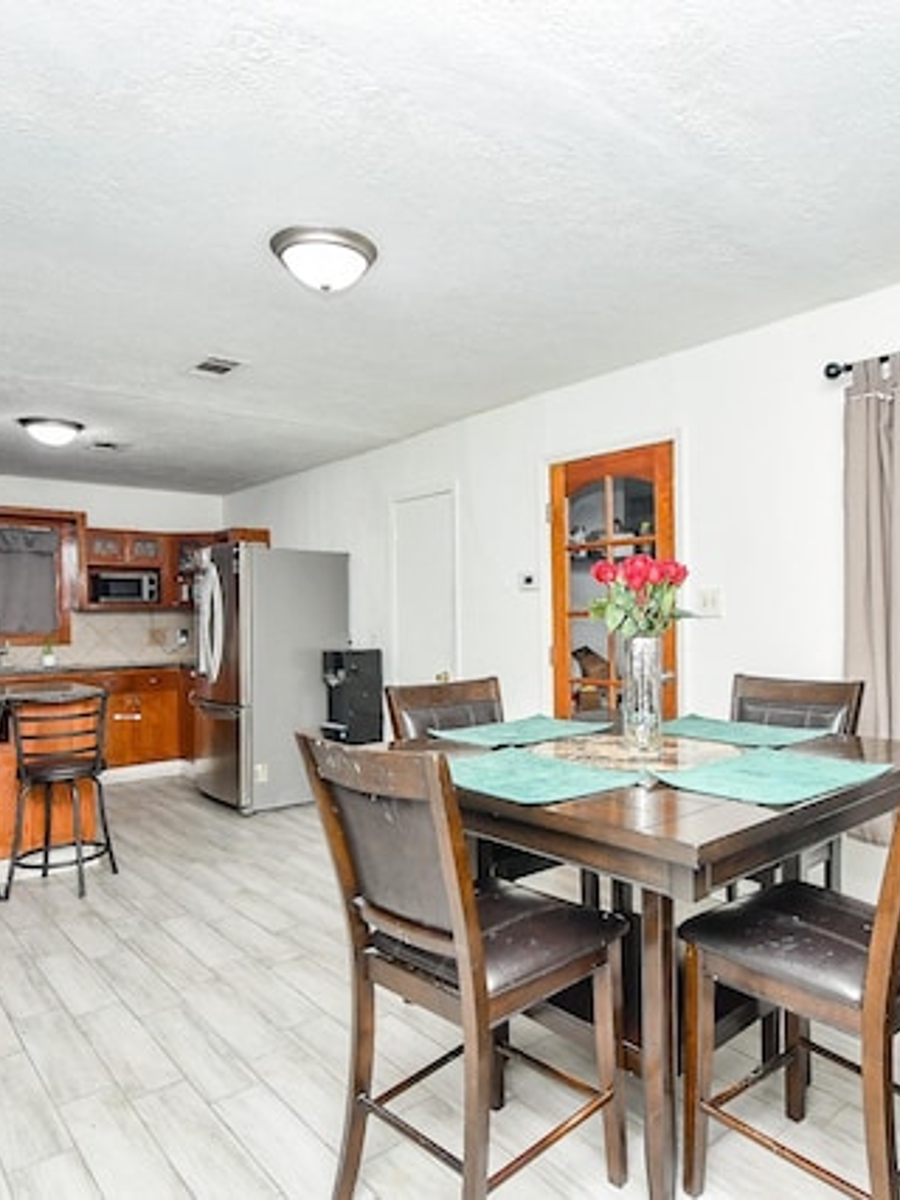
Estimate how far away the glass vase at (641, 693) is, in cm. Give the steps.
Endpoints: (642, 634), (642, 752)
Real size ≈ 31.3 cm
Apparent size = 752 − 634 = 118 px
Focal length ≈ 800 px
Depth = focal length × real size / apparent size = 800 × 31.3 / 118 = 212.2 cm
